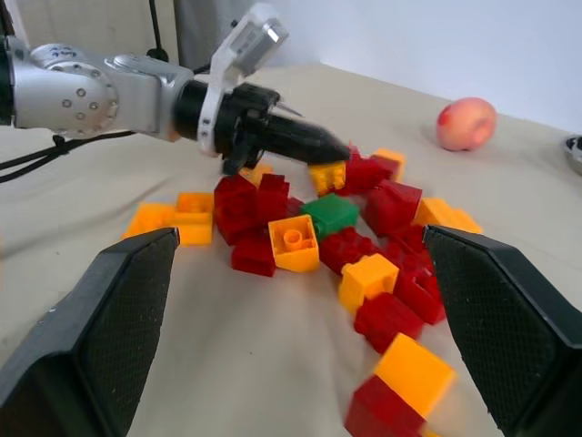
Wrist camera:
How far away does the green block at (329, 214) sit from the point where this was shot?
Close to 28.3 cm.
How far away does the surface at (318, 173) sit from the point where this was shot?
Close to 30.4 cm.
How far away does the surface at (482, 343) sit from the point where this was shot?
Close to 7.5 cm.
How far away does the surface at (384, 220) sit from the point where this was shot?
Close to 30.8 cm.
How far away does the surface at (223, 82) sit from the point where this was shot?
Close to 26.0 cm.
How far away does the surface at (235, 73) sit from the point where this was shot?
Close to 26.2 cm.
